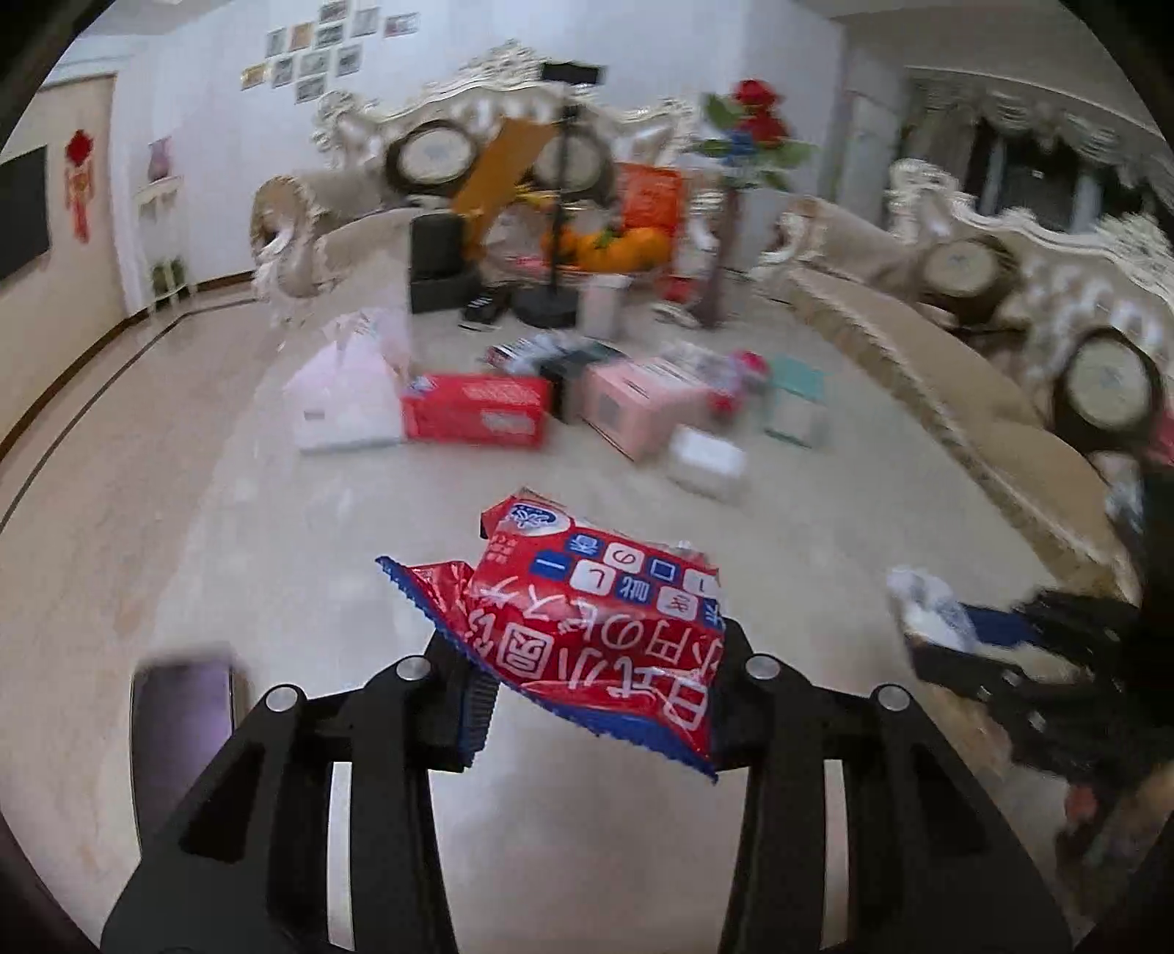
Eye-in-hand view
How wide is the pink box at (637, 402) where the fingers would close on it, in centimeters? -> 9.9 centimeters
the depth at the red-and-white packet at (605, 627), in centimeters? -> 7.7 centimeters
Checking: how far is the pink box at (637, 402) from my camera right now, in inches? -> 12.2 inches
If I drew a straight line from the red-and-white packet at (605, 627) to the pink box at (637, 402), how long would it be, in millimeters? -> 248 millimeters
